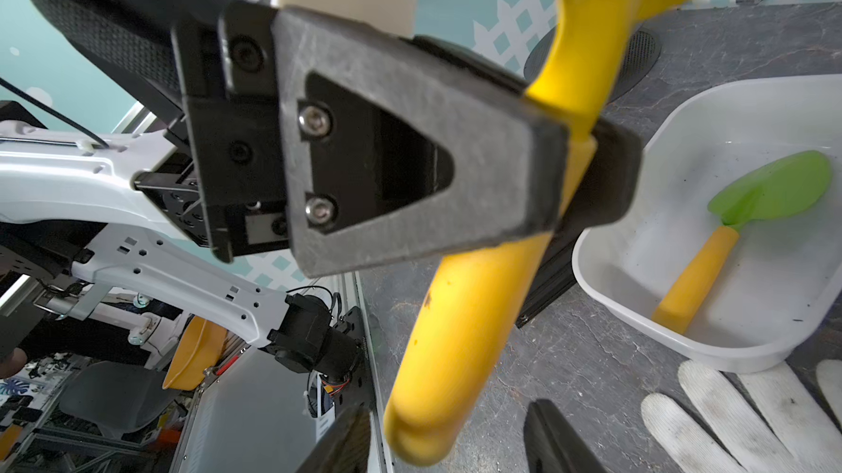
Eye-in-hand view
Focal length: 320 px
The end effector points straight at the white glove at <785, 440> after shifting 0.223 m right and 0.113 m down.
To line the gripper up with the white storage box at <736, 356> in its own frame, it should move 0.183 m right and 0.060 m down.
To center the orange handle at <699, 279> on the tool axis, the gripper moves 0.213 m right and 0.055 m down.
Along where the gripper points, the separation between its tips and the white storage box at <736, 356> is 0.091 m.
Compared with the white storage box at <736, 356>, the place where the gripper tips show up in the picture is lower.
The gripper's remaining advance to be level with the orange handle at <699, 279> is 0.170 m.
